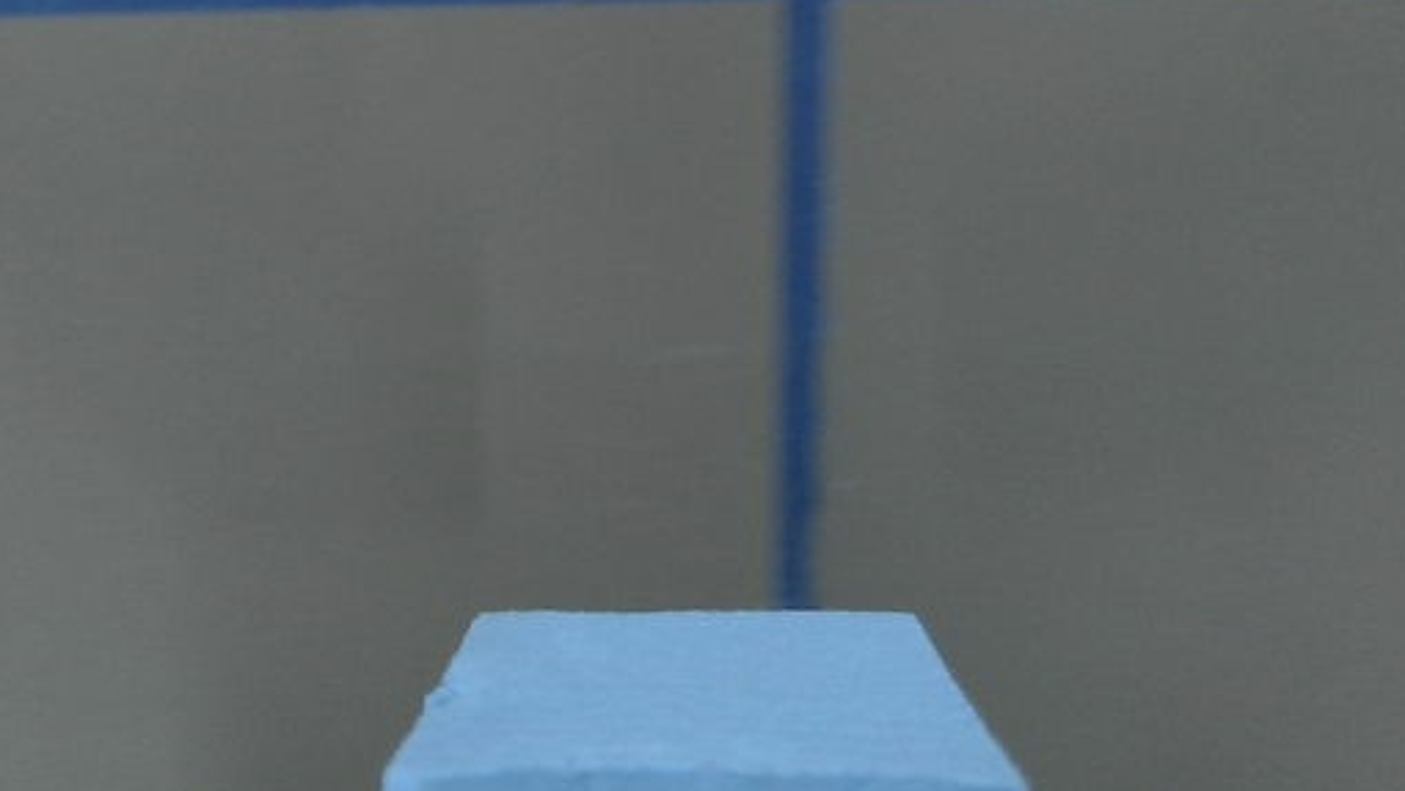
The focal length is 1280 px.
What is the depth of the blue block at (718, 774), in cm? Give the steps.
Actual size ≈ 6.4 cm
Edge pixels: (387, 774), (1017, 774)
Size in pixels = 1017 - 387 = 630 px
Distance = focal length × actual size / size in pixels = 1280 × 6.4 / 630 = 13.0 cm
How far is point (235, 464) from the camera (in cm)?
29.3
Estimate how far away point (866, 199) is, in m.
0.288
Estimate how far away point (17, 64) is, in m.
0.290
